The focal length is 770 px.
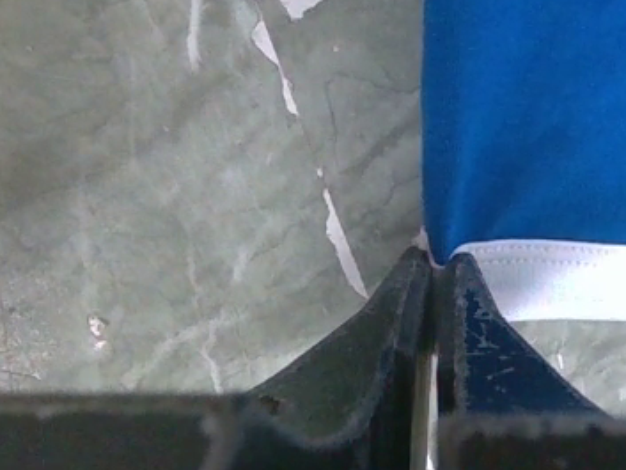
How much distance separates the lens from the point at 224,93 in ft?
0.466

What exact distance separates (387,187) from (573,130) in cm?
4.0

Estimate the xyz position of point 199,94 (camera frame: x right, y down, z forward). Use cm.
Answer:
(-2.0, -2.5, 14.2)

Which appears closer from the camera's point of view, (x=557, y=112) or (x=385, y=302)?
(x=385, y=302)

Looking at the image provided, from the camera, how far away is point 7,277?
15.1 centimetres

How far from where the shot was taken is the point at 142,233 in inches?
5.94

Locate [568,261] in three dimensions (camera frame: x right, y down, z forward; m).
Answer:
(0.055, 0.006, 0.160)

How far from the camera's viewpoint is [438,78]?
0.142 metres

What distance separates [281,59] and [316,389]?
2.95 inches

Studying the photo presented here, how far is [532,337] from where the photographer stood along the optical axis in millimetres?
170

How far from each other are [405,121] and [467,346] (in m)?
0.065

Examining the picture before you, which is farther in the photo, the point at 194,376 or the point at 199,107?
the point at 194,376

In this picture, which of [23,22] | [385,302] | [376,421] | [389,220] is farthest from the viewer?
[389,220]

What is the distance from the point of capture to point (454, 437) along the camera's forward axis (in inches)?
1.34

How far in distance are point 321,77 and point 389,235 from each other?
3.5 cm

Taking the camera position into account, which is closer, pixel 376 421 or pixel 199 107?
pixel 376 421

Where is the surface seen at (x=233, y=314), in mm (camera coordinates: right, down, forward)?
(-15, 16, 159)

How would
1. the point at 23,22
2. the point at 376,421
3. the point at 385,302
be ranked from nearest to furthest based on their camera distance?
the point at 376,421
the point at 385,302
the point at 23,22

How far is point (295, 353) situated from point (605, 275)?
0.069 m

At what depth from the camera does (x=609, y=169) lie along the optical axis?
15.3 cm

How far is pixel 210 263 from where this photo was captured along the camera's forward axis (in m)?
0.155

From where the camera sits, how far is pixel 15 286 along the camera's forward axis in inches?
5.99
